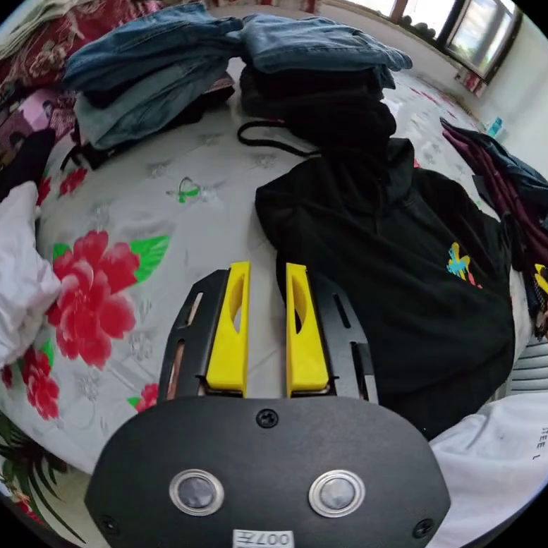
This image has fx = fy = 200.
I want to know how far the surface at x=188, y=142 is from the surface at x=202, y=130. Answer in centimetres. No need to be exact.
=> 4
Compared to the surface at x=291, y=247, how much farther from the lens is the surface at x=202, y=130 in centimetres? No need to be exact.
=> 10
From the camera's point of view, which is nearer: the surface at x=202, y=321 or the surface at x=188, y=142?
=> surface at x=202, y=321
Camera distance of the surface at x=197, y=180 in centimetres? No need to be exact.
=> 28
